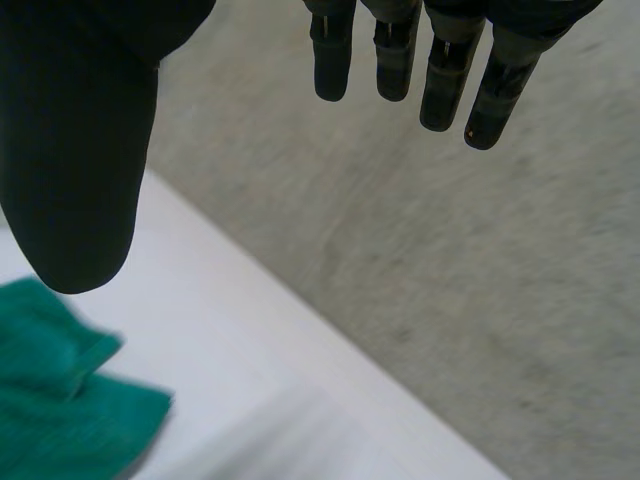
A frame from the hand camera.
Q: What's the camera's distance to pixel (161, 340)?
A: ~511 millimeters
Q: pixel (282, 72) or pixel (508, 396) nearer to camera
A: Pixel (508, 396)
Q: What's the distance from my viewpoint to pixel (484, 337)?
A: ~599 millimeters
